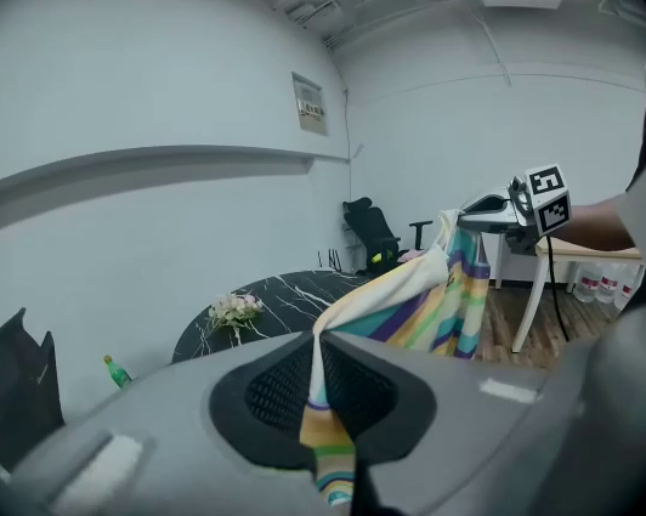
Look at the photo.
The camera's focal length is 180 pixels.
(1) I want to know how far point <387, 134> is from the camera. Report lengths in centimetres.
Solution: Somewhere near 168.2 cm.
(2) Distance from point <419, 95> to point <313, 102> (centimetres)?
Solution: Estimated: 110.8 cm.
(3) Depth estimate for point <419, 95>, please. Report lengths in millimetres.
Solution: I'd estimate 1354 mm.
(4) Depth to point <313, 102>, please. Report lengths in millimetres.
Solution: Somewhere near 1398 mm.
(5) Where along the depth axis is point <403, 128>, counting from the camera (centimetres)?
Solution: 157.6 cm.
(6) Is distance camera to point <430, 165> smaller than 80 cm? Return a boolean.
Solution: False
